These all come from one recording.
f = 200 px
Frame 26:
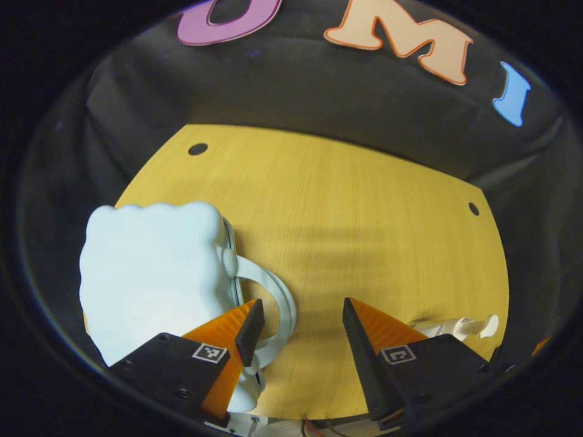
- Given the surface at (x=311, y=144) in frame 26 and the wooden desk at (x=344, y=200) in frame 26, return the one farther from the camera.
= surface at (x=311, y=144) in frame 26
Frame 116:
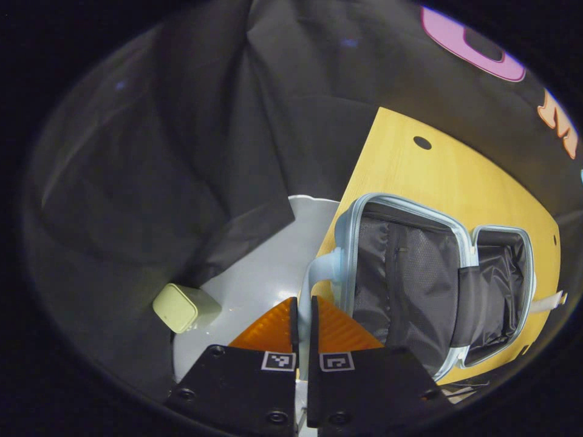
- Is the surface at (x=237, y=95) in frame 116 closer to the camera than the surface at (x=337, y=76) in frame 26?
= No.
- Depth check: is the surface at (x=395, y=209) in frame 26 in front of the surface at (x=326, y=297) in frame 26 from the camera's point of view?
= No.
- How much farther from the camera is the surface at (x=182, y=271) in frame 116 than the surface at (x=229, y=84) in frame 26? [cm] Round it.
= 22
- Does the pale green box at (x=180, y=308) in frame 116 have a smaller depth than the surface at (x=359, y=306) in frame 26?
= No.
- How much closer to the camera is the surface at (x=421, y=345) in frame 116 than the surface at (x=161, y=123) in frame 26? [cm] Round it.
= 38
